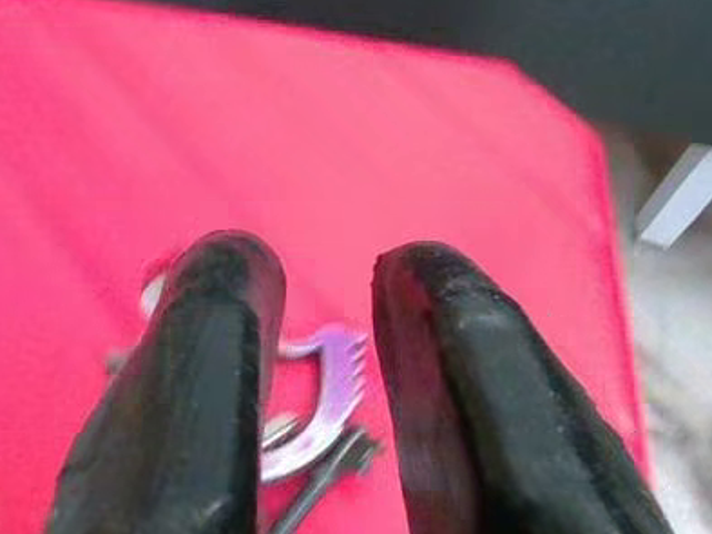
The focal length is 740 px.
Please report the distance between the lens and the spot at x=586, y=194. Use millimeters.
259 millimeters, roughly.
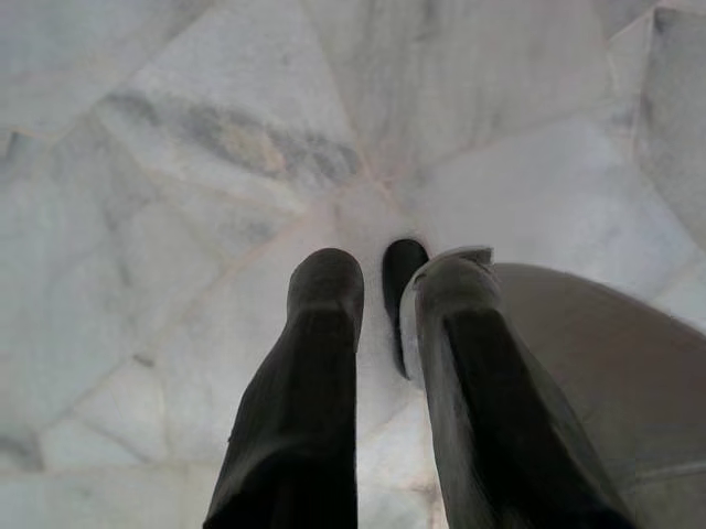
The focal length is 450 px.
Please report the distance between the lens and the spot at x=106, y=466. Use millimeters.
647 millimeters, roughly.
